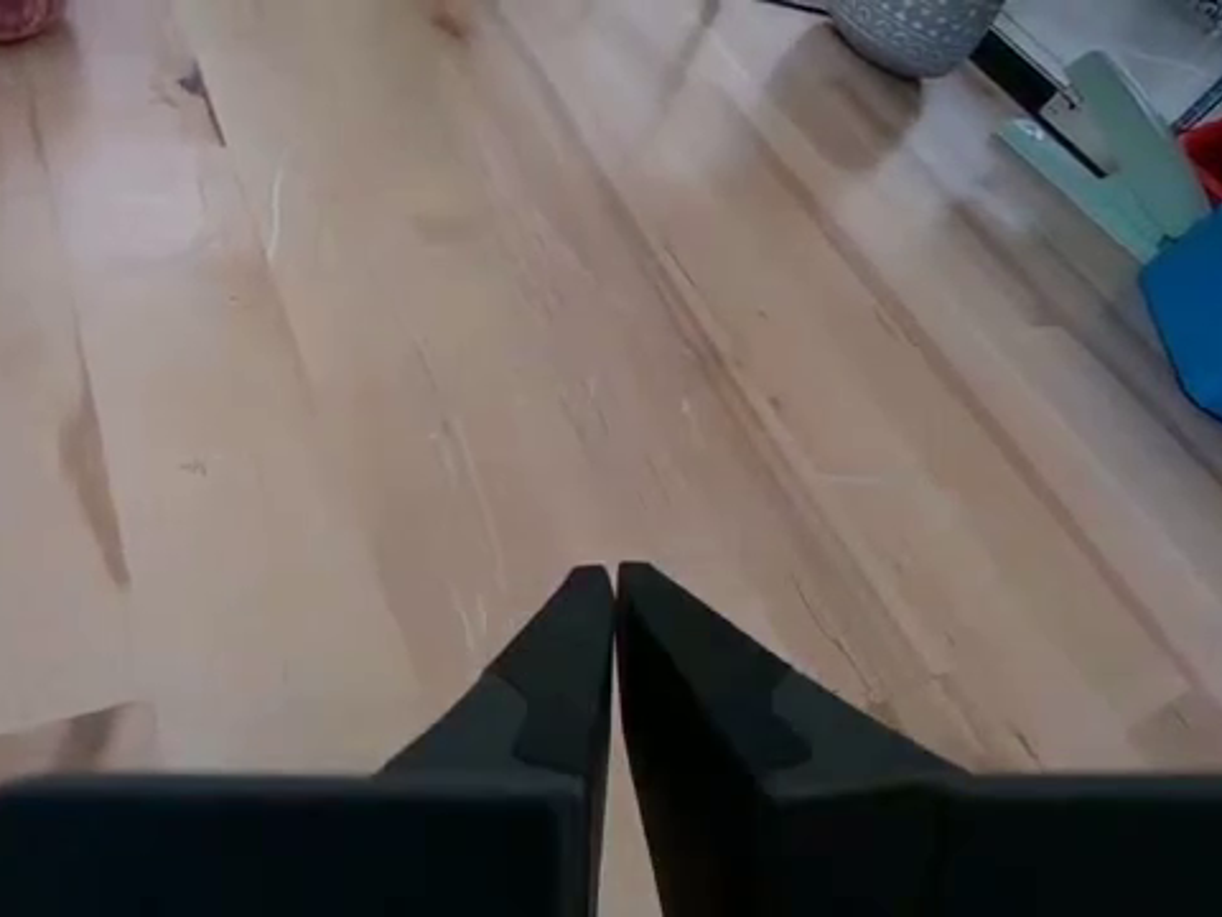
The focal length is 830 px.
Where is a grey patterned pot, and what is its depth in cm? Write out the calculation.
Location: (912, 36)
Edges: (846, 39), (981, 39)
Apparent size = 981 - 846 = 135 px
Real size: about 7.7 cm
Distance from the camera = focal length * real size / apparent size = 830 * 7.7 / 135 = 47.3 cm
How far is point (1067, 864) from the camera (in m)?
0.035
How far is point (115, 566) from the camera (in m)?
0.146
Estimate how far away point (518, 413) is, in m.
0.206
